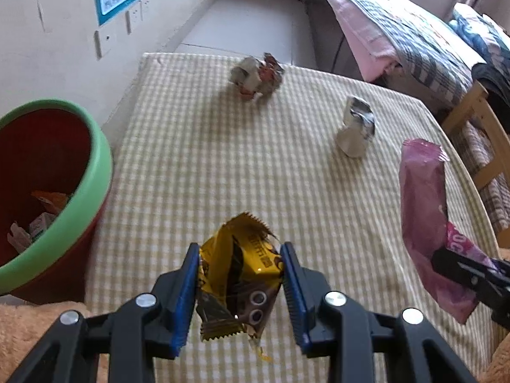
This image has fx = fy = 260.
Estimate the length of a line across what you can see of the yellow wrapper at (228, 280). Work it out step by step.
Actual size ≈ 3.4 cm
Edge pixels: (197, 275), (279, 290)
Apparent size = sqrt((279 - 197)^2 + (290 - 275)^2) = 83 px
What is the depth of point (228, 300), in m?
0.10
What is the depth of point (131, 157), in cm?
26.4
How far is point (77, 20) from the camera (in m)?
0.44
